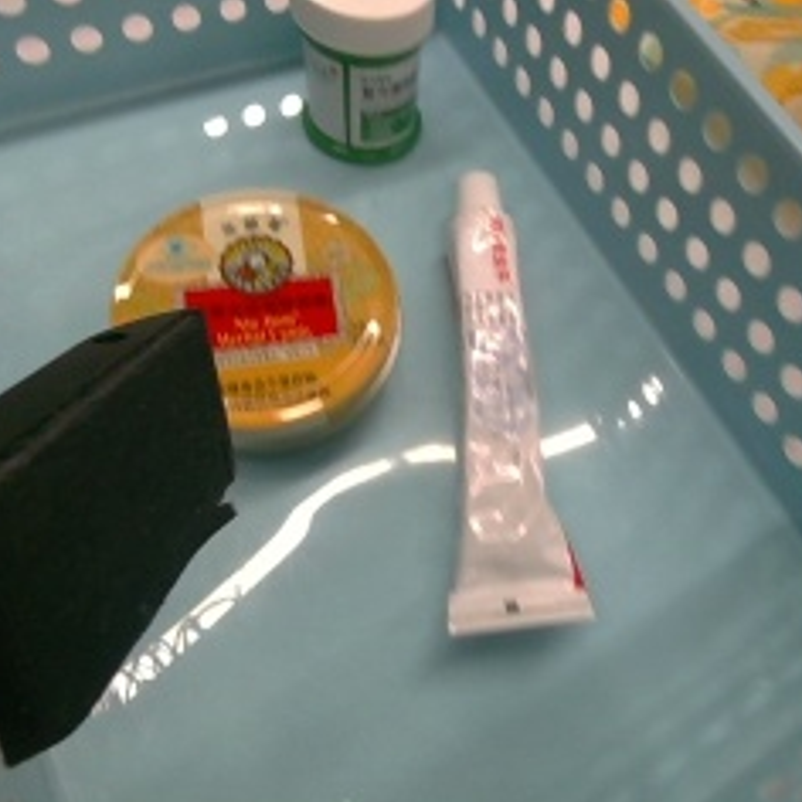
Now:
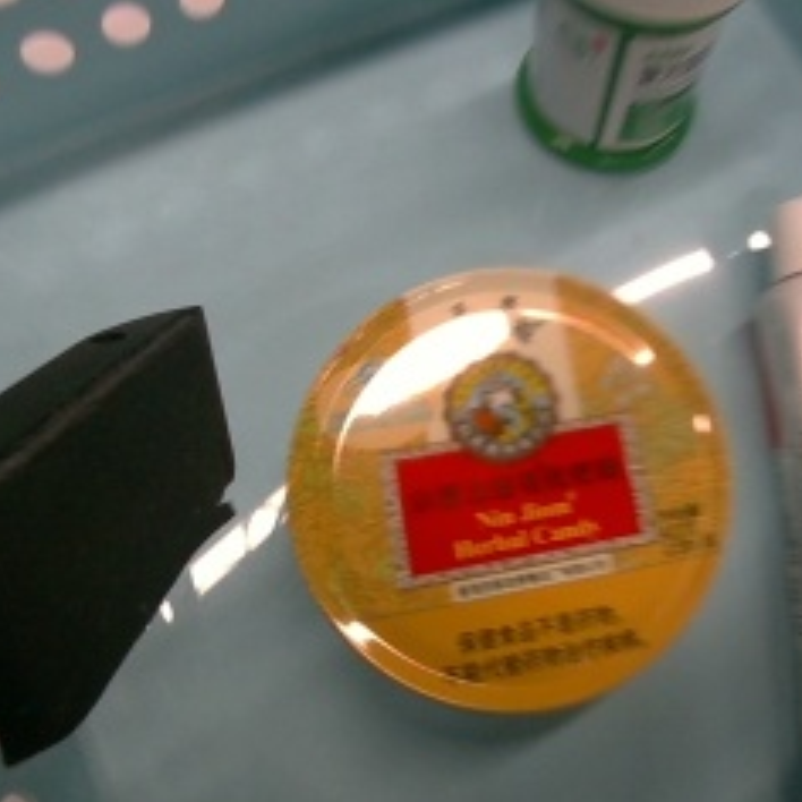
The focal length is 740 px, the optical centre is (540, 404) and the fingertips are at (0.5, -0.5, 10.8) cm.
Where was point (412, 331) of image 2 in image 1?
[203, 220]
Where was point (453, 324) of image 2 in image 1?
[230, 218]
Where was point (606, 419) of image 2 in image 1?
[323, 274]
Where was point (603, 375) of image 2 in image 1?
[323, 250]
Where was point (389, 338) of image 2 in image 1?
[187, 223]
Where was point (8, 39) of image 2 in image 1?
out of view
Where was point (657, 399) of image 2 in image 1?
[355, 264]
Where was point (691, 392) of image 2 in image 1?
[377, 262]
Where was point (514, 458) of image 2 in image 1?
[262, 293]
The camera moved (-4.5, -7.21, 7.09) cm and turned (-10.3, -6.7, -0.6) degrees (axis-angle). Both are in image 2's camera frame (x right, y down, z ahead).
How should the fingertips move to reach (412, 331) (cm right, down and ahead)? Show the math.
Match in image 1: (203, 220)
Lens distortion: small
With the camera's turn undone = (203, 220) rotated by (10.3, 6.7, 0.6) degrees = (288, 80)
Disparity in y = 80 - 331 = -251 px
Pixels from centre = 80 - 404 = -324 px
Depth = (focal length · move down - pixels from centre · move ahead) / disparity = (740 · (-7.21) - (-324) · 7.09) / (-251) = (-5335.4 - (-2297.16)) / (-251) = -3038.24 / (-251) = 12.1 cm
Right of the camera = (x - centre x) · depth / focal length = (412 - 540) · 12.1 / 740 = -2.1 cm
Down from the camera = (y - centre y) · depth / focal length = (331 - 404) · 12.1 / 740 = -1.2 cm
From the fingertips = (right, down, depth) - fingertips = (-2.1, -1.2, 12.1) - (0.5, -0.5, 10.8) = (-2.6, -0.7, 1.3) cm
Would the fingertips close on that exact spot? maybe
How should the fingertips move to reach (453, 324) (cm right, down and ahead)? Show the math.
Match in image 1: (230, 218)
Lens distortion: small
With the camera's turn undone = (230, 218) rotated by (10.3, 6.7, 0.6) degrees = (314, 77)
Disparity in y = 77 - 324 = -247 px
Pixels from centre = 77 - 404 = -327 px
Depth = (focal length · move down - pixels from centre · move ahead) / disparity = (740 · (-7.21) - (-327) · 7.09) / (-247) = (-5335.4 - (-2318.43)) / (-247) = -3016.97 / (-247) = 12.2 cm
Right of the camera = (x - centre x) · depth / focal length = (453 - 540) · 12.2 / 740 = -1.4 cm
Down from the camera = (y - centre y) · depth / focal length = (324 - 404) · 12.2 / 740 = -1.3 cm
From the fingertips = (right, down, depth) - fingertips = (-1.4, -1.3, 12.2) - (0.5, -0.5, 10.8) = (-1.9, -0.8, 1.4) cm
Would the fingertips close on that exact spot? no
